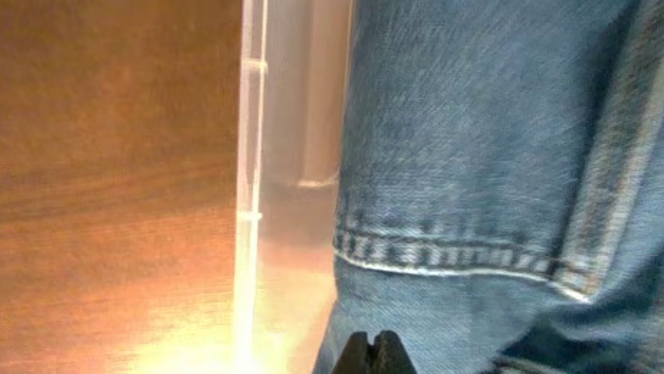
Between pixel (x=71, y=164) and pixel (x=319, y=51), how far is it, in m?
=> Approximately 0.196 m.
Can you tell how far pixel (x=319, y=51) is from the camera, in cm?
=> It's about 28.5 cm away.
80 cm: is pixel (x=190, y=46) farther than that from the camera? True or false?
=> false
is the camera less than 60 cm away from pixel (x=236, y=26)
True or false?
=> true
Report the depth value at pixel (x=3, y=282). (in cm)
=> The depth is 37.3 cm.
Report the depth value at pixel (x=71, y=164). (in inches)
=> It's about 13.6 in away.
